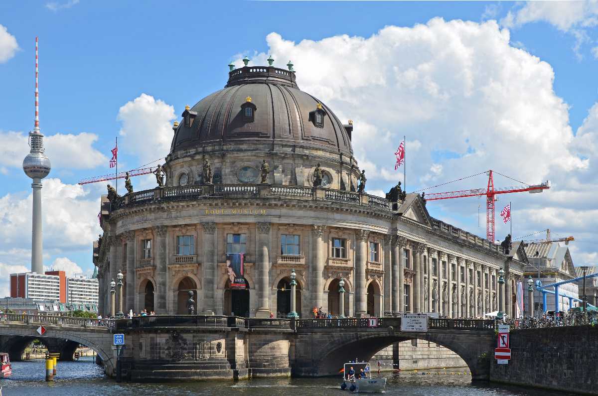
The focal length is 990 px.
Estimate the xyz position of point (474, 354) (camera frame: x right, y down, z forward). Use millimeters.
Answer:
(13865, 12425, 78688)

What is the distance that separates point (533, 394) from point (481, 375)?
11.7 m

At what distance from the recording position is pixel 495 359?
76750 mm

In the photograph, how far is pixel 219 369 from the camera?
3007 inches

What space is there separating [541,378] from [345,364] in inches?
627

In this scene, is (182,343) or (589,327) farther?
(182,343)

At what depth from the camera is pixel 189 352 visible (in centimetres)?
7612

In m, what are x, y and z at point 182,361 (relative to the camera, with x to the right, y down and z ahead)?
(-8.87, 12.50, 75.81)

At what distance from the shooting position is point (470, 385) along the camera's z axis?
7625cm

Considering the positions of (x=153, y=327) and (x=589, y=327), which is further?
(x=153, y=327)

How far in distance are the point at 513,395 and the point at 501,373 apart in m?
9.44

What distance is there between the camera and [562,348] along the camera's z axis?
214ft

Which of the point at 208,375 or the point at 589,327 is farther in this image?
the point at 208,375

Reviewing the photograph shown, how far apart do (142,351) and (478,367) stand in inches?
1039

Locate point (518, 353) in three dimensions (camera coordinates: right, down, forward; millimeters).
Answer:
(16258, 11552, 73625)

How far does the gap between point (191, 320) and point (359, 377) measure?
13.8 meters

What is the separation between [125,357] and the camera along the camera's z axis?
262 feet

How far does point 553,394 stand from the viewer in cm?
6531

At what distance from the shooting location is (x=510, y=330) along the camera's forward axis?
248 ft

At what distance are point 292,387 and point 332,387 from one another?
9.82 feet

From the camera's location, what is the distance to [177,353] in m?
76.1
